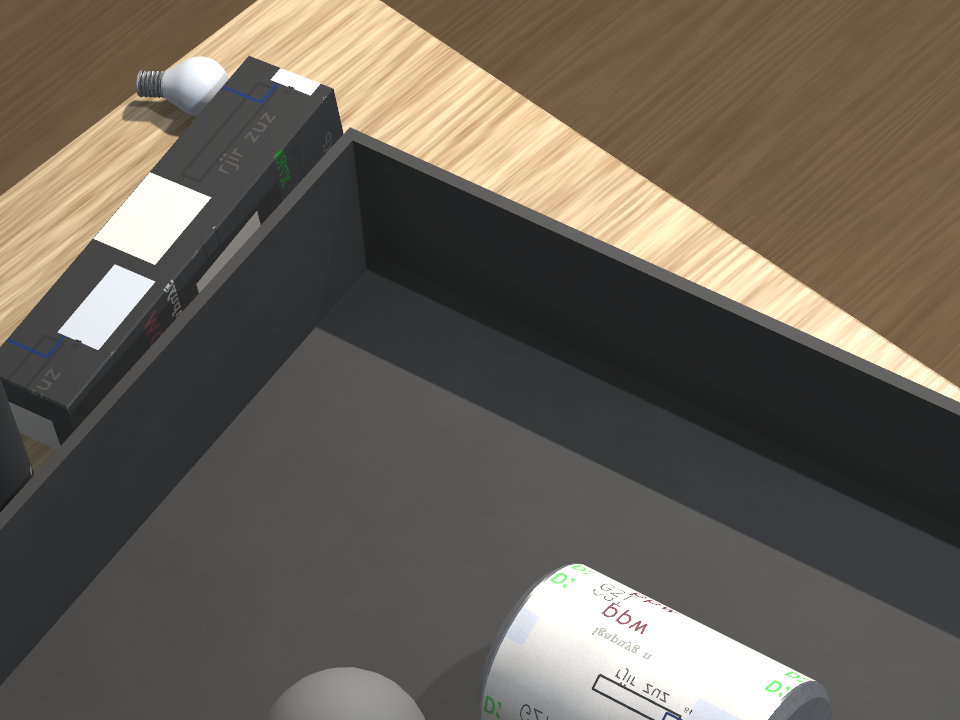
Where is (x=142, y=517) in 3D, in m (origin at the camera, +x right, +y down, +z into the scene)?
(-0.134, 0.062, 1.430)

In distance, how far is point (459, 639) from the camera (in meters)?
1.379

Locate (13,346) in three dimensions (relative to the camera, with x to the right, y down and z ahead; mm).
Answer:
(-188, -5, 1453)

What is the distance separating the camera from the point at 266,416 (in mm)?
1459

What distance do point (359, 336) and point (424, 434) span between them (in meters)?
0.060

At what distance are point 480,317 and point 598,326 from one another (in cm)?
6.2

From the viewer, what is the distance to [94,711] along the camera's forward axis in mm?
1378

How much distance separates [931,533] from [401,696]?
0.731 feet

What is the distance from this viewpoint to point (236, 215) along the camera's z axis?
1.491m

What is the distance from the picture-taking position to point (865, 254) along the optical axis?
2307mm

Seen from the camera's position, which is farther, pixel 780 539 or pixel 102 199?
pixel 102 199

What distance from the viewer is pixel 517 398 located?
1.449m

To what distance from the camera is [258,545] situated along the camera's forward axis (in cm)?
141.8

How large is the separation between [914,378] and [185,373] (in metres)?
0.289

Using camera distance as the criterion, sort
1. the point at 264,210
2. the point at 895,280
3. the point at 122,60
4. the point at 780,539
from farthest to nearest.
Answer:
1. the point at 122,60
2. the point at 895,280
3. the point at 264,210
4. the point at 780,539

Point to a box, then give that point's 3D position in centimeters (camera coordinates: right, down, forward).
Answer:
[165, 245], at (-12.9, -4.7, 147.8)

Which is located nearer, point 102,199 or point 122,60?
point 102,199

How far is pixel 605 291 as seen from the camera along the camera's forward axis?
1.415 m
